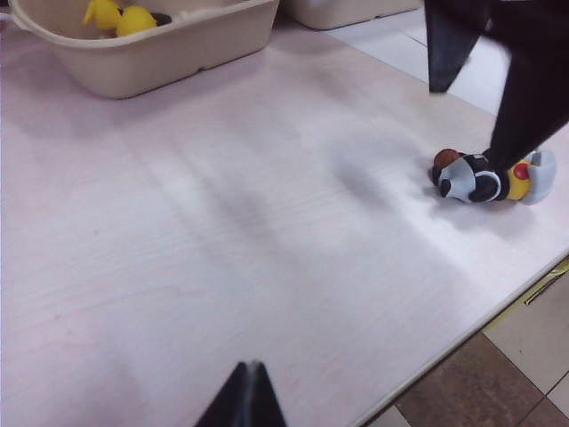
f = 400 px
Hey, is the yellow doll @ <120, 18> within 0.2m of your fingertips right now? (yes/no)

no

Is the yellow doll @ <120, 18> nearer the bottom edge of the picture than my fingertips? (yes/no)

no

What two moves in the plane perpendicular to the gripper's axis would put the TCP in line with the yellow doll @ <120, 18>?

left 0.114m, then up 0.062m

